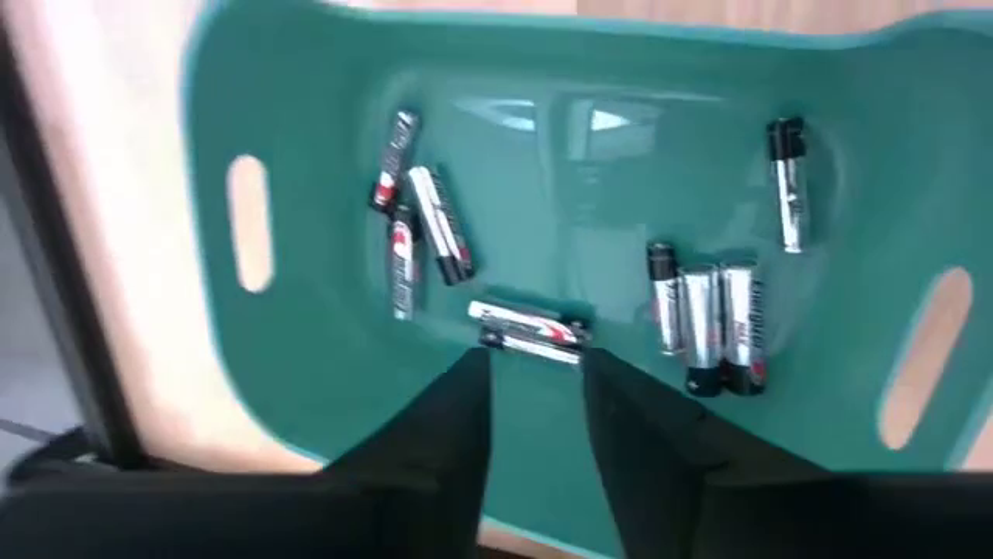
1. From the camera's view, to reach the thin battery at (550, 331), which way must the silvery battery at (739, 272) travel horizontally?
[A] right [B] left
B
2. Is the dark battery at (405, 123) situated to the left of the gripper?
[A] No [B] Yes
B
3. Going by the picture alone, is the silvery battery at (739, 272) up or down from the dark battery at (405, 123)? Pick one.
[A] down [B] up
A
